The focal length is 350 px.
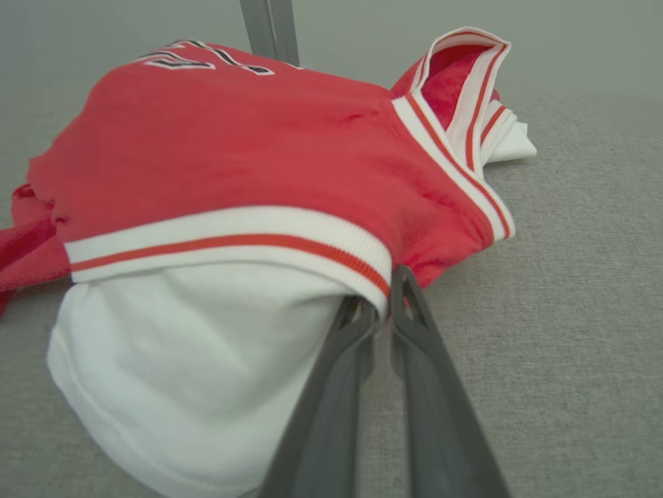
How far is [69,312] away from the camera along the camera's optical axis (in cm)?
14.2

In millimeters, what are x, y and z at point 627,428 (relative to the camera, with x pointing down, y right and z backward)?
(76, 125, -131)

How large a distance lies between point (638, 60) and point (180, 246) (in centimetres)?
71.2

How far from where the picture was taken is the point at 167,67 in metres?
0.147

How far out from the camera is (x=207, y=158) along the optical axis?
123mm

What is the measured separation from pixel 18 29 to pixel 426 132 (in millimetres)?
751

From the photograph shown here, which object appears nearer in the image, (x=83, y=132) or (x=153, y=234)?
(x=153, y=234)

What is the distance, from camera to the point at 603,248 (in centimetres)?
18.3

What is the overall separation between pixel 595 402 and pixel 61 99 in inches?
16.60

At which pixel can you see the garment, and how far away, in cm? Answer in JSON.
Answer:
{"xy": [237, 152], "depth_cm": 12.3}

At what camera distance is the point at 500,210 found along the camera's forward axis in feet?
0.471

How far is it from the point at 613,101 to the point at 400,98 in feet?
0.891

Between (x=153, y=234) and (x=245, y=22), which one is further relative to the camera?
(x=245, y=22)

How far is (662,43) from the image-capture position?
18.05 inches

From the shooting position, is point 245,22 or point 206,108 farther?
point 245,22

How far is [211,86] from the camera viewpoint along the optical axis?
0.452 feet

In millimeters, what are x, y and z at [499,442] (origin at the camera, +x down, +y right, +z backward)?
(78, 67, -132)

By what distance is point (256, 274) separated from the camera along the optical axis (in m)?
0.105
